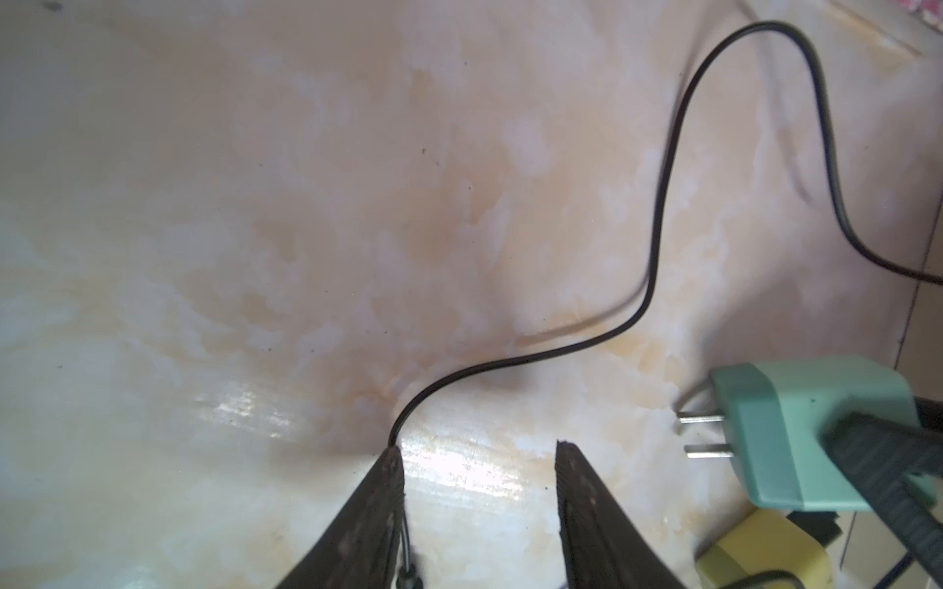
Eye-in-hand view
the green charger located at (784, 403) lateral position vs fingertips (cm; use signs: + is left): -10.3
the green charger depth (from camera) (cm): 10.9
